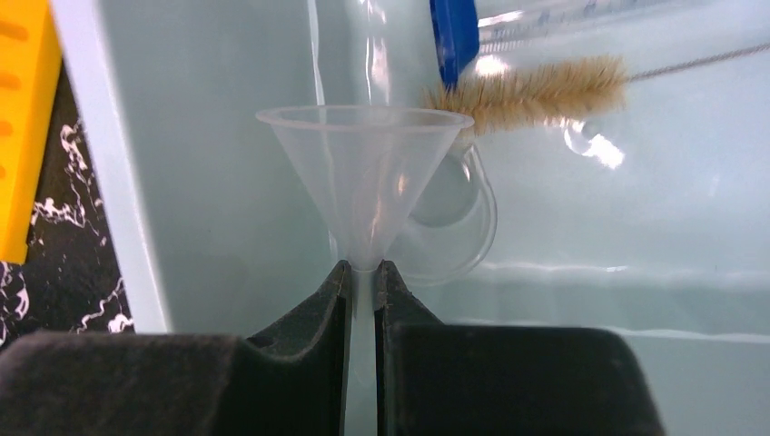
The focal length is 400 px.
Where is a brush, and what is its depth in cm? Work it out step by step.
Pixel: (573, 90)
Edges: (594, 57), (603, 113)
Size in pixels = √((603 - 594)² + (113 - 57)²) = 57 px
Actual size ≈ 2.8 cm
Distance from the camera = focal length × actual size / size in pixels = 400 × 2.8 / 57 = 19.6 cm
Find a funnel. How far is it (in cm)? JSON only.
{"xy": [364, 150], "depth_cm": 10.3}
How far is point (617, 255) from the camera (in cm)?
20.9
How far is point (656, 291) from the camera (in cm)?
20.4
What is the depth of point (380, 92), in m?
0.218
